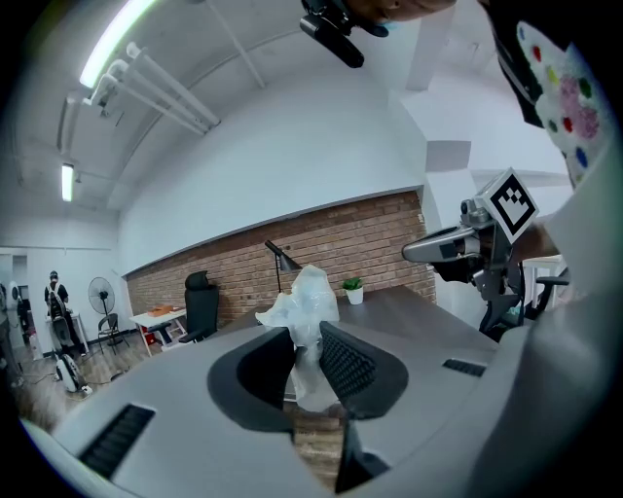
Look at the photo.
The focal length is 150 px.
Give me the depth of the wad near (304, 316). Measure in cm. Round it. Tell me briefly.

Roughly 11 cm from the viewpoint.

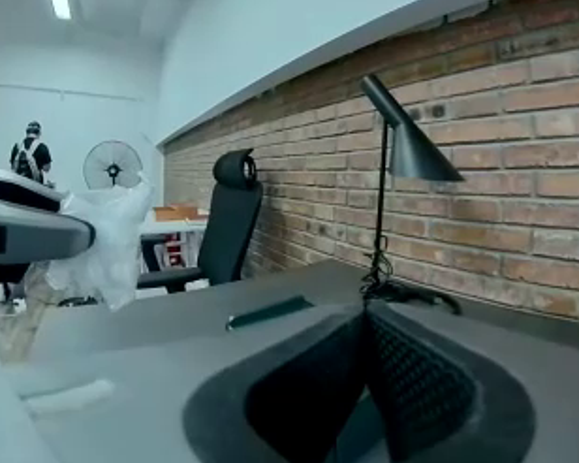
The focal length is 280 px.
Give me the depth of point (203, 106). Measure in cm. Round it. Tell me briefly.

Roughly 177 cm from the viewpoint.

